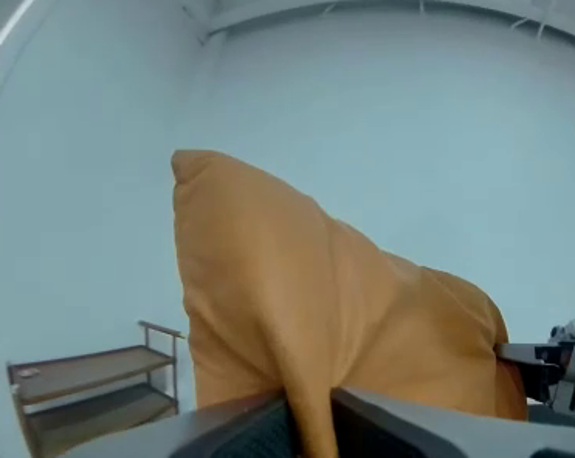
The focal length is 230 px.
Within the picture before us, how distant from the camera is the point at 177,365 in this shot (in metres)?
1.06

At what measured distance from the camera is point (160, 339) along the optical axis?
106.3cm

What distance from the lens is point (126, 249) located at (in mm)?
1078

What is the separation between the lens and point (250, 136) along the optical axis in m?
1.26

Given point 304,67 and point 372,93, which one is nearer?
point 372,93

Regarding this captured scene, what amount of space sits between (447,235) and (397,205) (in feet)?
0.78

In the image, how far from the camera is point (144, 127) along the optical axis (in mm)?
1176

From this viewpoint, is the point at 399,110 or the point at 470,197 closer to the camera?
the point at 470,197

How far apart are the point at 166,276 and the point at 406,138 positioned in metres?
1.41

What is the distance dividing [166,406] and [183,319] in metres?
0.45

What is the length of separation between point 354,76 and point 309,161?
543 mm

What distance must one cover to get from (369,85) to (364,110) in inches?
6.42

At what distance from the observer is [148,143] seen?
3.952 feet

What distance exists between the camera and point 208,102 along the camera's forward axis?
56.57 inches

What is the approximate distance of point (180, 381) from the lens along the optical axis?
40.98 inches

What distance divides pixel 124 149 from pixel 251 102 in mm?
715

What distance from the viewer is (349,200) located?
3.269ft

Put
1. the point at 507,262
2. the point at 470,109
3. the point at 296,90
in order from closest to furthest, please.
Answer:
1. the point at 507,262
2. the point at 470,109
3. the point at 296,90

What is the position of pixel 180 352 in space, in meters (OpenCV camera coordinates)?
(-0.589, 0.636, 1.094)

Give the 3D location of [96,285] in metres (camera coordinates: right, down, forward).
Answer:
(-0.885, 0.220, 0.913)

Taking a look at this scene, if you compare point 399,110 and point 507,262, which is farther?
point 399,110

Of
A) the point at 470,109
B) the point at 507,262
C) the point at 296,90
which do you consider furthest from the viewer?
the point at 296,90

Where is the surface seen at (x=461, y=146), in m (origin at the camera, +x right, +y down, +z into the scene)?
(0.742, -0.397, 0.879)
